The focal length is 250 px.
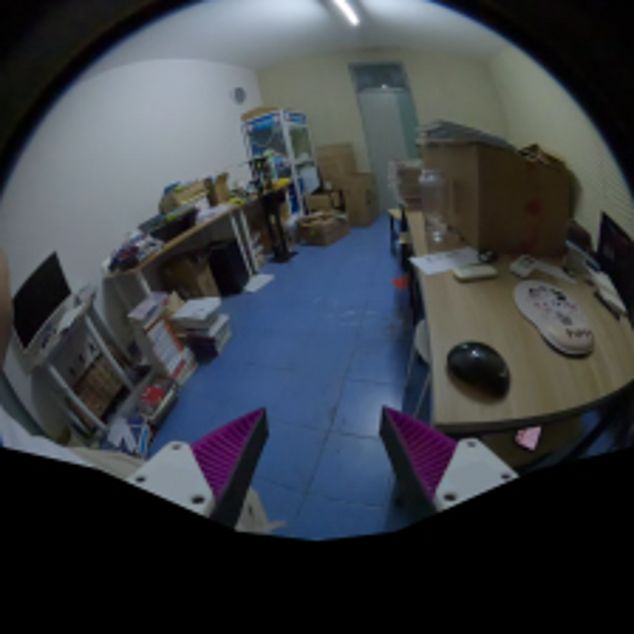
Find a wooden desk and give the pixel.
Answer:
(539, 383)

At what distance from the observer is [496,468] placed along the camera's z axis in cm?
6.7

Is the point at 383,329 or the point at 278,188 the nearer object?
the point at 383,329

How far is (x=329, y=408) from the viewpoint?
110.7 cm

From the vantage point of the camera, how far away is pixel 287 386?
49.46 inches

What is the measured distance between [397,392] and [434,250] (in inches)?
29.34

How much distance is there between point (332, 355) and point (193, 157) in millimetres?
2525

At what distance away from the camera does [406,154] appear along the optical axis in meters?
2.964

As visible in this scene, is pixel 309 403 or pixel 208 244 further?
pixel 208 244

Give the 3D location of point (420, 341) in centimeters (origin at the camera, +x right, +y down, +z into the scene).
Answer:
(38.9, 9.4, 88.2)

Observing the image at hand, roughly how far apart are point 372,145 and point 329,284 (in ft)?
8.662

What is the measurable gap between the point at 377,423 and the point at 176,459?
1059mm

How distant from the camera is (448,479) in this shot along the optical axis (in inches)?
2.81

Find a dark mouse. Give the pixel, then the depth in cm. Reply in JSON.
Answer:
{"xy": [476, 366], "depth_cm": 26.5}

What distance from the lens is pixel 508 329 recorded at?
334 millimetres

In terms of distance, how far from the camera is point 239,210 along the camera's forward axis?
6.942 ft

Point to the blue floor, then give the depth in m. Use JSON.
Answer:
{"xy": [312, 326], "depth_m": 1.626}

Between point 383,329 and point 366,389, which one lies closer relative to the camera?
point 366,389

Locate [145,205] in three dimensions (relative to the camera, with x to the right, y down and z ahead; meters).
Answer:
(-1.531, -0.990, 1.630)

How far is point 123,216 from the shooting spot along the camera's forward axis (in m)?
1.429
